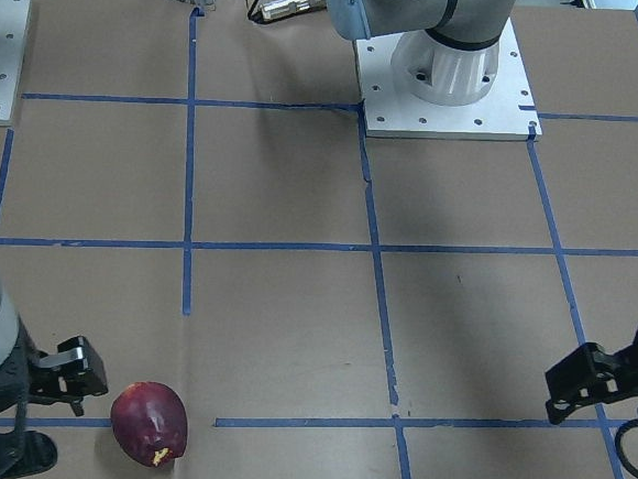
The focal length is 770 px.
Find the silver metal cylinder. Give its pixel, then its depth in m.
(297, 1), 1.173 m
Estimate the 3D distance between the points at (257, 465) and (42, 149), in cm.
52.3
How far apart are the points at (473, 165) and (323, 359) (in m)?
0.373
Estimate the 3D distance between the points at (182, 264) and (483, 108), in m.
0.500
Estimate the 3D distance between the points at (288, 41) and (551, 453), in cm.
69.3
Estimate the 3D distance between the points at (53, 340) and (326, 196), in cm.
40.2
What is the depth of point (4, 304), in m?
0.453
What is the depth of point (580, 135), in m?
1.092
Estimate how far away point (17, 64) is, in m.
1.100
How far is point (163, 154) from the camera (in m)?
1.038
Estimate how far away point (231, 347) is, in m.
0.901
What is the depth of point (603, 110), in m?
1.122
